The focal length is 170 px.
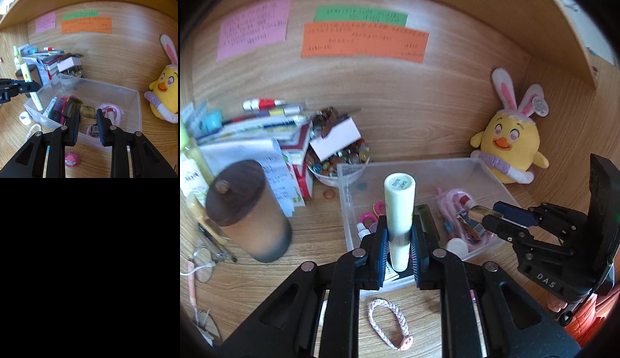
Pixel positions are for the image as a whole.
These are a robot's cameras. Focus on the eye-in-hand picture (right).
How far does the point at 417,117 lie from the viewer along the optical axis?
13.06 inches

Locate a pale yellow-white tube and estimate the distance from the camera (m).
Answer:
(398, 209), 0.090 m

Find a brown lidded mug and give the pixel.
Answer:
[249, 211]

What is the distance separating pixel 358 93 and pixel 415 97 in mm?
109

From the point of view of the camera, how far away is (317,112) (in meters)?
0.252

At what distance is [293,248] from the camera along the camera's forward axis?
189mm

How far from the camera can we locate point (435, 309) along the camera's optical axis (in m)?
0.163

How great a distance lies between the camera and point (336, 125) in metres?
0.220

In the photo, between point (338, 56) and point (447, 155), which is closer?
point (338, 56)

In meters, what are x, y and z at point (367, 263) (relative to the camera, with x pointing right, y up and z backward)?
(-0.016, -0.042, -0.075)

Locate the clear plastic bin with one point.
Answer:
(480, 168)

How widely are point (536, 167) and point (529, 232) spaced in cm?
33.9

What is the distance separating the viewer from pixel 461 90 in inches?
12.32

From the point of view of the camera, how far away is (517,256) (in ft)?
0.363

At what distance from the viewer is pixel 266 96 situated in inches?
7.61

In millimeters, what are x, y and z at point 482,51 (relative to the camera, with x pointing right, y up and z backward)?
(177, 271, -252)

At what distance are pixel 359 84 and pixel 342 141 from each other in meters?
0.107

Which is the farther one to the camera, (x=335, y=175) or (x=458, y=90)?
(x=458, y=90)

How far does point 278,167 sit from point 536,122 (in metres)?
0.549

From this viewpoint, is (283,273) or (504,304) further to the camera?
(283,273)
